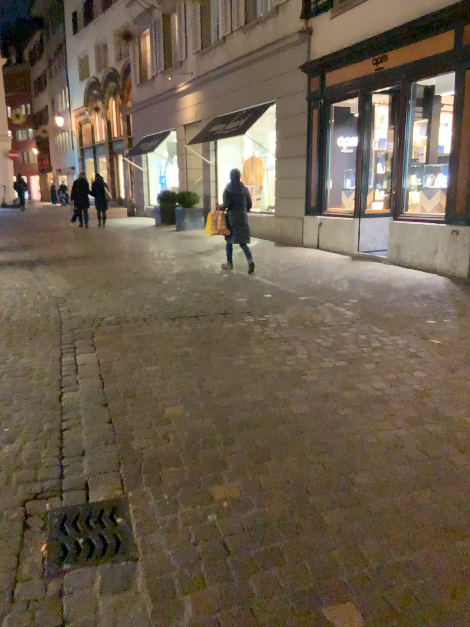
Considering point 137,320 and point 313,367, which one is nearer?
point 313,367

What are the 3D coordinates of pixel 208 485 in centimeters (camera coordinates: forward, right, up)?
(230, -11, -78)

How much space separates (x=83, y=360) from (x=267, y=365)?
1351mm

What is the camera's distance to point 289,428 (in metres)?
2.80

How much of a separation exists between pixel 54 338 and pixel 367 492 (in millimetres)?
3041

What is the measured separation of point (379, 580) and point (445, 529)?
1.41 feet

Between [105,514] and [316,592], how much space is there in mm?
939

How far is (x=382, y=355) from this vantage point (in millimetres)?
3936

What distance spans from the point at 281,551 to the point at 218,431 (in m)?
0.96

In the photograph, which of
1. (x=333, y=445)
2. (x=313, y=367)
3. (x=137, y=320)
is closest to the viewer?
(x=333, y=445)

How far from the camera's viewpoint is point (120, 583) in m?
1.77

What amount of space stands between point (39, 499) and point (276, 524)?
1018mm

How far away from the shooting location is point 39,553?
1909mm

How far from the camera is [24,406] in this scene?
10.2 feet

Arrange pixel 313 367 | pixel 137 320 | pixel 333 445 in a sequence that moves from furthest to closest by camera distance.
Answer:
pixel 137 320
pixel 313 367
pixel 333 445

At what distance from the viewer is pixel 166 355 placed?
3.92 metres

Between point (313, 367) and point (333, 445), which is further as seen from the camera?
point (313, 367)

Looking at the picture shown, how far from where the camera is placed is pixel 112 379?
3.48 meters

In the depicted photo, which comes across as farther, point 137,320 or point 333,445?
point 137,320

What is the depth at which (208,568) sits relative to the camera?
181cm

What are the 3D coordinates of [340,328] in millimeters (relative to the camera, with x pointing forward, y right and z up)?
(4570, 929, -189)

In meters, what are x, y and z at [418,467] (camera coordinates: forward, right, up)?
(2.42, 0.86, -0.75)

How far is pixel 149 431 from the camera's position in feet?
9.16
